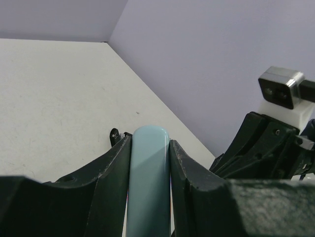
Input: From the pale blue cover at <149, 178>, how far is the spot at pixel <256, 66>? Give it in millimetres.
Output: 673
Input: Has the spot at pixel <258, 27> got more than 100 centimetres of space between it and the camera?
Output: no
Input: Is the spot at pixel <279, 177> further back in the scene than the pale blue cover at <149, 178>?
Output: yes
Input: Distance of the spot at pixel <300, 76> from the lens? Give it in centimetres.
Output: 20.2
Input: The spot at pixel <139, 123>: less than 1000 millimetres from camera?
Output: yes
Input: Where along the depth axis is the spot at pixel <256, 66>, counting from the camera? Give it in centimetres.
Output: 65.5
